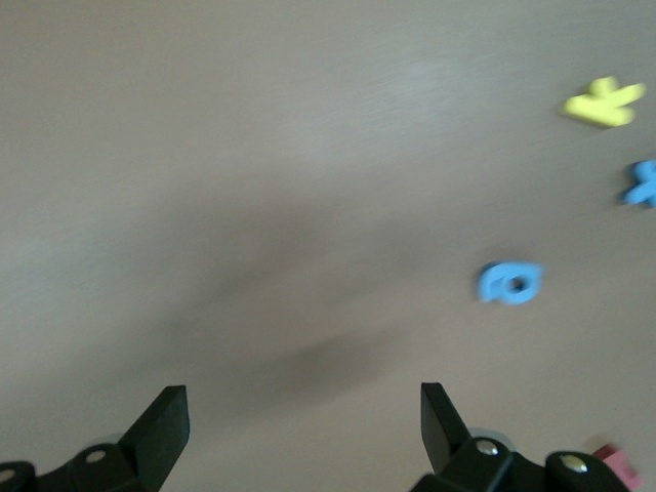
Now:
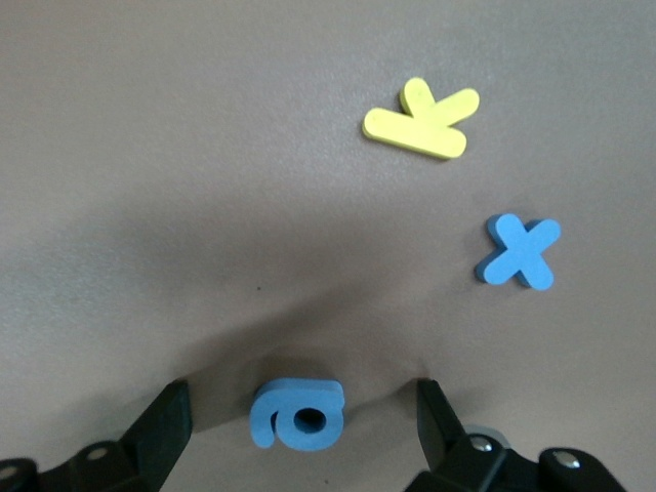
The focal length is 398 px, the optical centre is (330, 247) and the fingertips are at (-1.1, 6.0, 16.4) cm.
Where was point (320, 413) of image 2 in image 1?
[523, 280]
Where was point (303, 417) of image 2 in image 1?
[513, 283]
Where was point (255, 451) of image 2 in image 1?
[479, 305]
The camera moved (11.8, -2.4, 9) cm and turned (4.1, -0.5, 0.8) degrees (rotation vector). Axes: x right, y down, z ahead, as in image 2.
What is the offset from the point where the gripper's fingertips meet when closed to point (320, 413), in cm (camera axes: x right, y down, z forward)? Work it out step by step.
Match in image 1: (523, 280)
Lens distortion: small
Without the rotation = (523, 280) rotated by (-4.1, 0.5, -0.8) degrees = (530, 306)
Disparity in x = 530 - 320 = 210 px
Pixels from centre = 530 - 330 = 200 px
Depth = (focal length × move right - pixels from centre × move ahead) / disparity = (398 × 11.8 - 200 × 9) / 210 = (4696.4 - 1800) / 210 = 2896.4 / 210 = 13.8 cm
Right of the camera = (x - centre x) × depth / focal length = (320 - 330) × 13.8 / 398 = -0.3 cm
Down from the camera = (y - centre y) × depth / focal length = (413 - 247) × 13.8 / 398 = 5.8 cm
Offset = (right, down, depth) - fingertips = (-0.3, 5.8, 13.8) - (-1.1, 6.0, 16.4) = (0.8, -0.2, -2.6) cm
Would closing now pinch that exact spot? maybe
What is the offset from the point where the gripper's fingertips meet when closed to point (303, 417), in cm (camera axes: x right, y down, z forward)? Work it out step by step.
Match in image 1: (513, 283)
Lens distortion: small
Without the rotation = (513, 283) rotated by (-4.1, 0.5, -0.8) degrees = (520, 310)
Disparity in x = 520 - 303 = 217 px
Pixels from centre = 520 - 330 = 190 px
Depth = (focal length × move right - pixels from centre × move ahead) / disparity = (398 × 11.8 - 190 × 9) / 217 = (4696.4 - 1710) / 217 = 2986.4 / 217 = 13.8 cm
Right of the camera = (x - centre x) × depth / focal length = (303 - 330) × 13.8 / 398 = -0.9 cm
Down from the camera = (y - centre y) × depth / focal length = (417 - 247) × 13.8 / 398 = 5.9 cm
Offset = (right, down, depth) - fingertips = (-0.9, 5.9, 13.8) - (-1.1, 6.0, 16.4) = (0.2, -0.1, -2.6) cm
Would closing now pinch that exact spot? maybe
